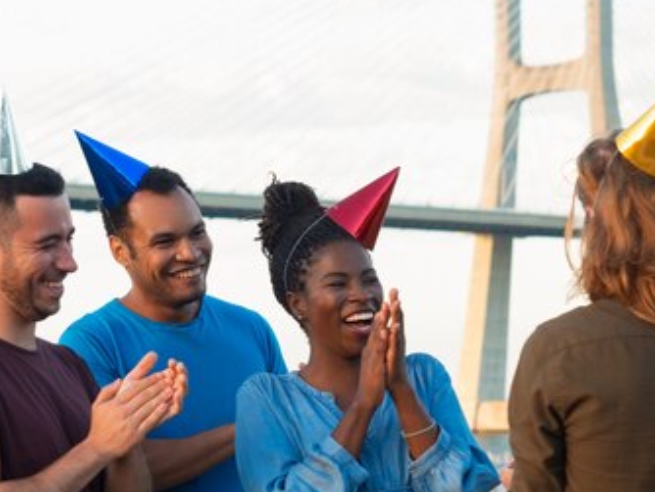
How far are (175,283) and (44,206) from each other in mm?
599

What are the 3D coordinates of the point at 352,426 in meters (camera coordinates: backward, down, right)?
(-2.90, 0.28, 0.04)

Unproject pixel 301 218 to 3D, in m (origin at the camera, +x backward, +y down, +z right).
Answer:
(-3.24, -0.05, -0.05)

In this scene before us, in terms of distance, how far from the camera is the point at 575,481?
8.18ft

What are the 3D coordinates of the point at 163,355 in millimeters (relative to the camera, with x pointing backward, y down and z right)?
(-3645, 212, -315)

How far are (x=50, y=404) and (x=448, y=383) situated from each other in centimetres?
65

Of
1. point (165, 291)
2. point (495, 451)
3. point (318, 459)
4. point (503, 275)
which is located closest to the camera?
point (318, 459)

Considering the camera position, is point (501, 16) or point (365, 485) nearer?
point (365, 485)

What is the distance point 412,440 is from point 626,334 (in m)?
0.59

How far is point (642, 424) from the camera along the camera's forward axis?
243 cm

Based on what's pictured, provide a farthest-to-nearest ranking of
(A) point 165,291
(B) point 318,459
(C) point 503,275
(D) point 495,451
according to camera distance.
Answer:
(D) point 495,451
(C) point 503,275
(A) point 165,291
(B) point 318,459

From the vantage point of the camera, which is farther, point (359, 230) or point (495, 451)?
point (495, 451)

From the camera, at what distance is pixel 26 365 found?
3026 mm

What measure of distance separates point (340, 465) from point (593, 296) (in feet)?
1.84

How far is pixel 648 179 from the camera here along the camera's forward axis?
8.22 ft

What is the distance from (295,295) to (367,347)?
29cm

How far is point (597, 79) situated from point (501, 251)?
375cm

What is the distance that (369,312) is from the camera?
308cm

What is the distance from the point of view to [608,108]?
118ft

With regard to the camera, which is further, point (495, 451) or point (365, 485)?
point (495, 451)

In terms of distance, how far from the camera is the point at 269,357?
3814mm

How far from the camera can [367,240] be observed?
124 inches

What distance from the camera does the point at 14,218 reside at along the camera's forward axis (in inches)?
120
